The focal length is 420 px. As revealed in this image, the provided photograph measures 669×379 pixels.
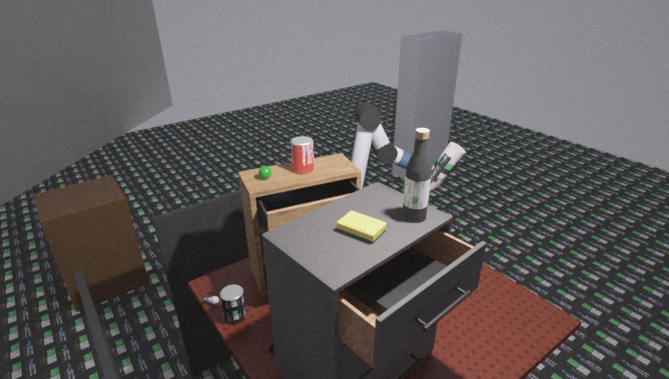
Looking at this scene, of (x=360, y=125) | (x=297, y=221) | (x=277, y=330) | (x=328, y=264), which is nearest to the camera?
(x=328, y=264)

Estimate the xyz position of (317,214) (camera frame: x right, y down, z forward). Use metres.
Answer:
(-0.043, 0.064, 1.077)

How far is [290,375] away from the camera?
3.780ft

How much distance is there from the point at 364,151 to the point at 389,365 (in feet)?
2.766

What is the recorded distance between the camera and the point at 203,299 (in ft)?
4.743

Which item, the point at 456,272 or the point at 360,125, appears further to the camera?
the point at 360,125

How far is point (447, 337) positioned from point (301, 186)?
2.171 feet

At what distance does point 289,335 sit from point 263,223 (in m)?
0.389

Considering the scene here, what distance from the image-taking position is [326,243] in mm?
965

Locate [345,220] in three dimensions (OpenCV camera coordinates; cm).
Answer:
(2.5, 7.4, 100.4)

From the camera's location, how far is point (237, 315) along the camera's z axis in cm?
135.5

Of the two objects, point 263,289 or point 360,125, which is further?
point 360,125

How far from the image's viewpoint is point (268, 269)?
3.388 feet

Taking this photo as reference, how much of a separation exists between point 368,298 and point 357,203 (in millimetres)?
259

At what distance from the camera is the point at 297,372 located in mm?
1106

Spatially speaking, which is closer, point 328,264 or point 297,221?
point 328,264

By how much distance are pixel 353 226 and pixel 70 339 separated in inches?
88.52

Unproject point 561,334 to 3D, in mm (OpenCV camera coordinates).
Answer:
(716, 457, 1328)

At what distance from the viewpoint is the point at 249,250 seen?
1548mm

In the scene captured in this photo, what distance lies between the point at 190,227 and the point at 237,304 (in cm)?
62.5

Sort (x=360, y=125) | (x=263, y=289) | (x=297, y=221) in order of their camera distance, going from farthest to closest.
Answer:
(x=360, y=125) → (x=263, y=289) → (x=297, y=221)

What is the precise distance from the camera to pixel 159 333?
2.441 meters

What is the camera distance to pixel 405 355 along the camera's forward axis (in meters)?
1.138
